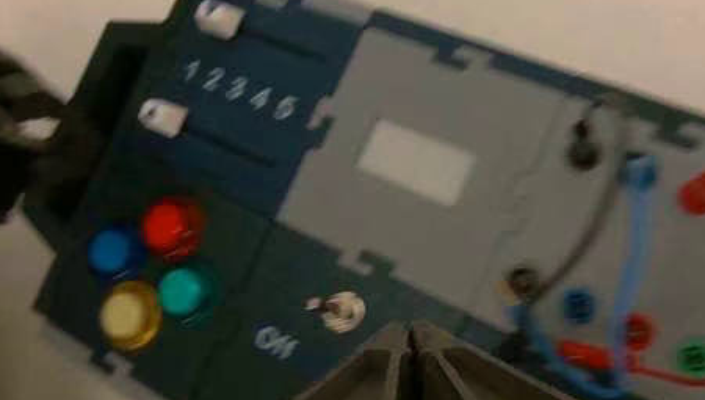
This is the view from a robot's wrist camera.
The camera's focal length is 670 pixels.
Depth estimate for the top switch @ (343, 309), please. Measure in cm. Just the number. 28.6
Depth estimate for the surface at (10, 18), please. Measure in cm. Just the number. 51.6
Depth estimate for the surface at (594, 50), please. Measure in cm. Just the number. 35.3
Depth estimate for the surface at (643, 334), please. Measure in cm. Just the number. 23.9
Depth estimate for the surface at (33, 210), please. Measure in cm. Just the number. 36.1
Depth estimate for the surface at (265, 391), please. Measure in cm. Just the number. 29.2
